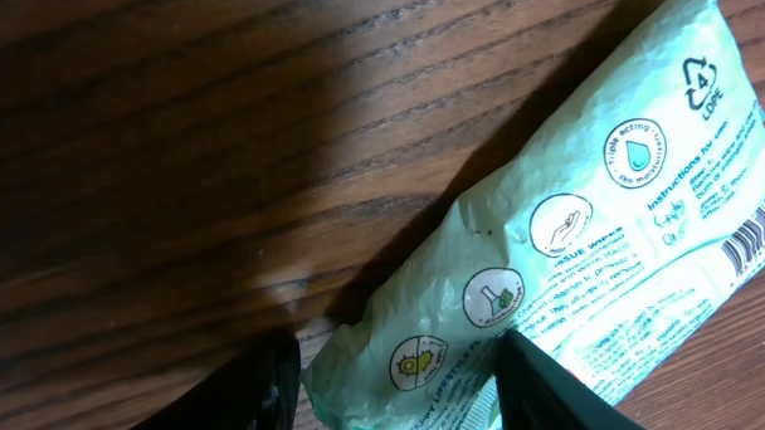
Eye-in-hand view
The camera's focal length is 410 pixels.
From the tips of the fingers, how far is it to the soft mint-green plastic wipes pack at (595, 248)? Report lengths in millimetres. 51mm
